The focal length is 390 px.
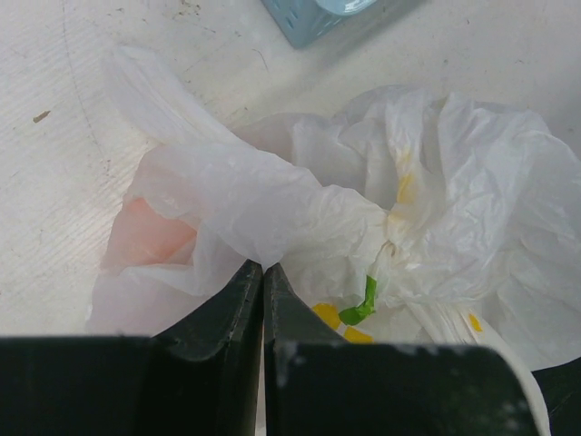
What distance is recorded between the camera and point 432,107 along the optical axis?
0.534ft

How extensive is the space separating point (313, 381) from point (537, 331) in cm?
19.7

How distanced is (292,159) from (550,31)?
0.953ft

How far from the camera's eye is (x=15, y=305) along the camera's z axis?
26.0cm

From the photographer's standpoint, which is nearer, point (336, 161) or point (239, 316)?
point (239, 316)

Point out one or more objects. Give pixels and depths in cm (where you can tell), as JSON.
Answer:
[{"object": "fake fruits", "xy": [144, 236]}, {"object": "plastic bag", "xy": [367, 182], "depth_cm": 16.7}]

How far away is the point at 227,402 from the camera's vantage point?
0.214 ft

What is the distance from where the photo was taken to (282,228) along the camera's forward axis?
5.58 inches

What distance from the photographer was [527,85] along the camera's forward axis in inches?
13.13

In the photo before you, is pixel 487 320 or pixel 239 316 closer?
pixel 239 316

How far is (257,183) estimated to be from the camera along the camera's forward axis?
0.151 m

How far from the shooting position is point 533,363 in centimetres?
19.3

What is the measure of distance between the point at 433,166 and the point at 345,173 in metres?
0.039

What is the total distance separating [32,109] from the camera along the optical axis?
25.7 centimetres

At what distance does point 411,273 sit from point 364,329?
0.155ft

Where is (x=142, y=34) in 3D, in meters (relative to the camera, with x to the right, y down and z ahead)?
(-0.103, -0.128, 0.269)

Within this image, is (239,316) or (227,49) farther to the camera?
(227,49)

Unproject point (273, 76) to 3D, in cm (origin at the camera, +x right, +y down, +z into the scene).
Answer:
(-1.3, -10.4, 28.9)
